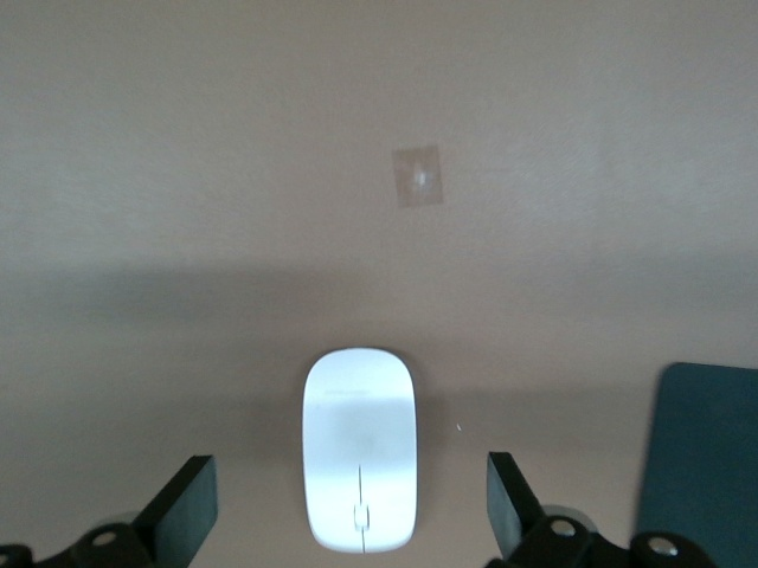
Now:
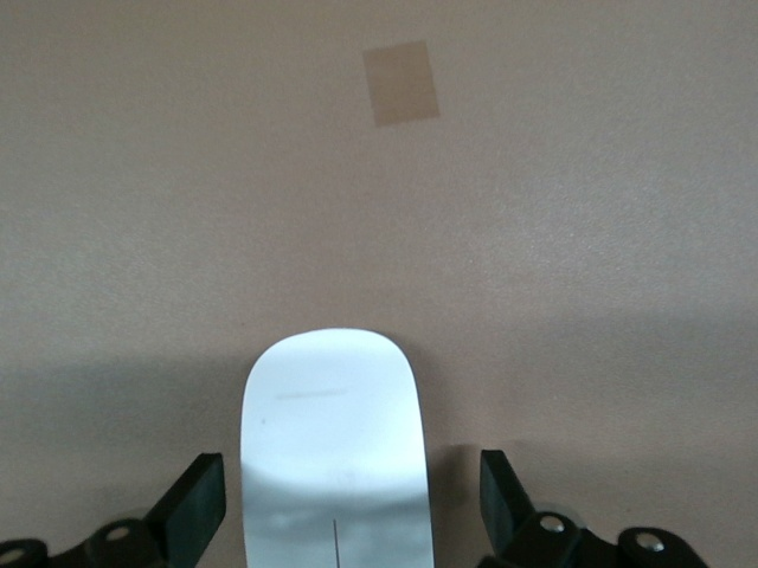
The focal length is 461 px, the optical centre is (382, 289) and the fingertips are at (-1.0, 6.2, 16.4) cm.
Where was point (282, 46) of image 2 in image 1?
[334, 143]
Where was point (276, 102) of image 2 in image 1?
[328, 184]
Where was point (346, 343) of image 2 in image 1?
[370, 359]
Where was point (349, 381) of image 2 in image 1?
[372, 386]
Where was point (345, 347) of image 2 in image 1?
[369, 361]
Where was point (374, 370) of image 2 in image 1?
[388, 380]
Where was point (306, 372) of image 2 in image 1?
[344, 375]
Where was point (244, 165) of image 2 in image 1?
[302, 228]
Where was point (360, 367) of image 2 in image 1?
[378, 375]
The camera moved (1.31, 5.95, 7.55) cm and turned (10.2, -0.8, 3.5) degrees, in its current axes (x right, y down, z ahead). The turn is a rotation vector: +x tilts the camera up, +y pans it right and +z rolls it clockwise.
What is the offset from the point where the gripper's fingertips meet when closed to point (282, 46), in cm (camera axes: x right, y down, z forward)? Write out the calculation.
Match in image 1: (334, 143)
Lens distortion: small
With the camera's turn undone = (334, 143) rotated by (-10.2, 0.8, -3.5) degrees = (336, 232)
Shift in y = 232 − 46 = 186 px
Pixels from centre = 232 − 289 = -57 px
Depth = (focal length × move down − pixels from centre × move ahead) / shift = (461 × 5.95 − (-57) × 7.55) / 186 = (2742.95 − (-430.35)) / 186 = 3173.3 / 186 = 17.1 cm
Right of the camera = (x − centre x) × depth / focal length = (282 − 382) × 17.1 / 461 = -3.7 cm
Down from the camera = (y − centre y) × depth / focal length = (46 − 289) × 17.1 / 461 = -9.0 cm
Offset = (right, down, depth) − fingertips = (-3.7, -9.0, 17.1) − (-1.0, 6.2, 16.4) = (-2.7, -15.2, 0.7) cm
Would the fingertips close on that exact spot? no
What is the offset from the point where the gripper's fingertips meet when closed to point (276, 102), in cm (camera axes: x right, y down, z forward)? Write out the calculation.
Match in image 1: (328, 184)
Lens distortion: small
With the camera's turn undone = (328, 184) rotated by (-10.2, 0.8, -3.5) degrees = (332, 271)
Shift in y = 271 − 102 = 169 px
Pixels from centre = 271 − 289 = -18 px
Depth = (focal length × move down − pixels from centre × move ahead) / shift = (461 × 5.95 − (-18) × 7.55) / 169 = (2742.95 − (-135.9)) / 169 = 2878.85 / 169 = 17.0 cm
Right of the camera = (x − centre x) × depth / focal length = (276 − 382) × 17.0 / 461 = -3.9 cm
Down from the camera = (y − centre y) × depth / focal length = (102 − 289) × 17.0 / 461 = -6.9 cm
Offset = (right, down, depth) − fingertips = (-3.9, -6.9, 17.0) − (-1.0, 6.2, 16.4) = (-2.9, -13.1, 0.6) cm
Would the fingertips close on that exact spot? no
